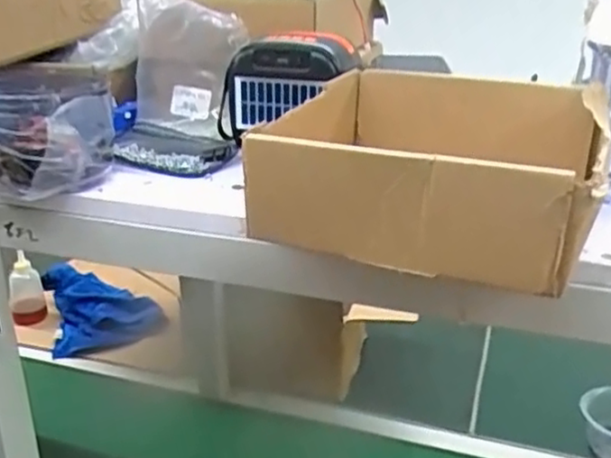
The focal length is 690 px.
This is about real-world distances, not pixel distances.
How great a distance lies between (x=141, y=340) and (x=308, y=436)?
0.391 metres

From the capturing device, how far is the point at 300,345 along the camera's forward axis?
1126mm

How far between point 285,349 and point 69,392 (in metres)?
0.420

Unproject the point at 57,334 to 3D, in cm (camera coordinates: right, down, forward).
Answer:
(-47.8, 20.4, 130.8)

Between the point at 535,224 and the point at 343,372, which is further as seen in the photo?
the point at 343,372

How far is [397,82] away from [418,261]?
0.220 m

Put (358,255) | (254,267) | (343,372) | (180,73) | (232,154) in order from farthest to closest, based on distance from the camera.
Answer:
(343,372)
(180,73)
(232,154)
(254,267)
(358,255)

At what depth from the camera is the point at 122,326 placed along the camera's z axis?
4.375 ft

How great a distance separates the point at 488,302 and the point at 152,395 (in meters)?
0.897

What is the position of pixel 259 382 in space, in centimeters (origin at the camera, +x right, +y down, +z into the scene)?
(-7.9, 26.3, 116.9)

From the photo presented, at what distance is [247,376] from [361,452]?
23.2cm

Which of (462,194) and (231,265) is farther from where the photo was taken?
(231,265)

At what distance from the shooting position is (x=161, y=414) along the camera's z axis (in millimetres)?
1191

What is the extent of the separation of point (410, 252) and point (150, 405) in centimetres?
91.8

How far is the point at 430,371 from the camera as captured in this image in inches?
49.09

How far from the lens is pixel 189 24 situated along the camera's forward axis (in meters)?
0.663

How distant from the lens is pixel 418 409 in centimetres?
123.7

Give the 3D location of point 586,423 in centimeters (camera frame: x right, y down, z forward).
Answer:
(41.3, 28.6, 102.2)

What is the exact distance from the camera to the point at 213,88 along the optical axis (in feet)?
2.407

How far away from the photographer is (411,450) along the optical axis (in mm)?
1054

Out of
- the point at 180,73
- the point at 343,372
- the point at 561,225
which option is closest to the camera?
the point at 561,225

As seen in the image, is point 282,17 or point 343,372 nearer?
point 282,17

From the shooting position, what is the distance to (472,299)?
432mm
